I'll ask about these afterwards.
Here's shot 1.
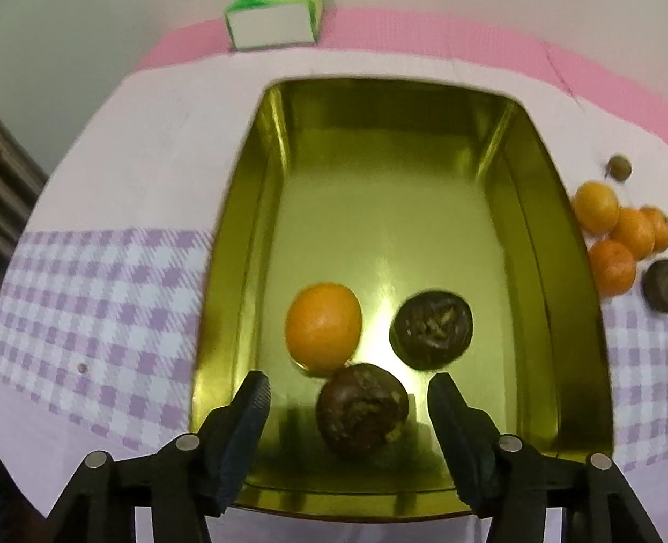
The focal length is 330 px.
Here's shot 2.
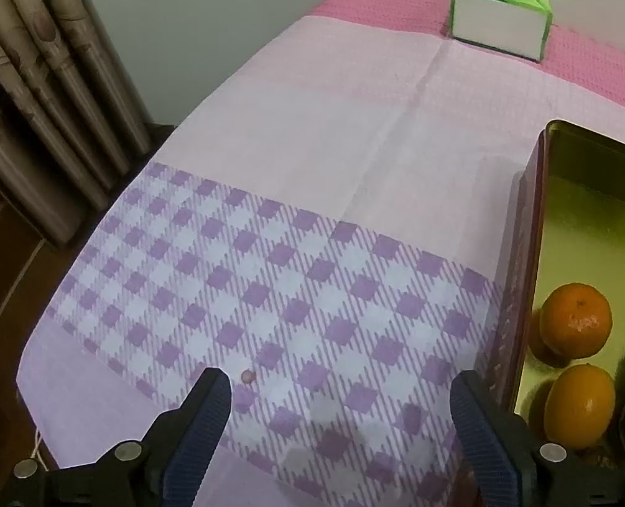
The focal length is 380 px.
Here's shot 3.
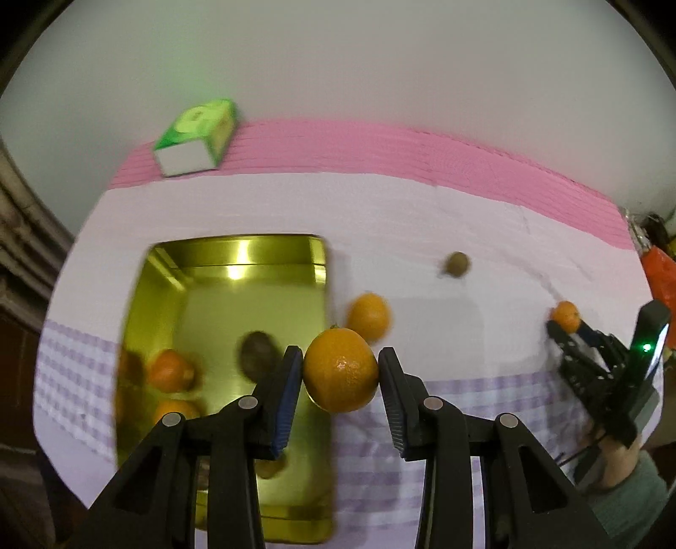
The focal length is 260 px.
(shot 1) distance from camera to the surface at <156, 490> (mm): 54
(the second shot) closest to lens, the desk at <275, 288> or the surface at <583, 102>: desk at <275, 288>
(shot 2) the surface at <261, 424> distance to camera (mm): 171
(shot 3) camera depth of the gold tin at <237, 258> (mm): 232
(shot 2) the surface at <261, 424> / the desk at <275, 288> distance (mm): 73
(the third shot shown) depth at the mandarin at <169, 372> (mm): 168
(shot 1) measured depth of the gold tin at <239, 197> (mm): 162
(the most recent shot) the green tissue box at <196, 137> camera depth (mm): 269
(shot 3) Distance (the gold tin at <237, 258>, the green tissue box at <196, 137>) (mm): 198
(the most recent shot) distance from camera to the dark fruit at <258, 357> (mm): 177
